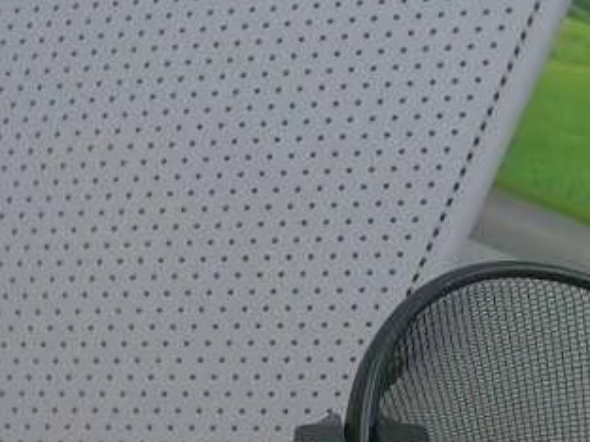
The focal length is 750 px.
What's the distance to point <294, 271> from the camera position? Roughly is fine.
667 millimetres
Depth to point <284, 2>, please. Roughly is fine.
709 millimetres
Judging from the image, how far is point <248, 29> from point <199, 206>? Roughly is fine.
174 millimetres
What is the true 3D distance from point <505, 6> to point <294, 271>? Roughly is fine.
300 millimetres
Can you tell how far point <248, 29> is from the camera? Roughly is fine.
712 millimetres
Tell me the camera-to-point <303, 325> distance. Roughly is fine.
659 millimetres
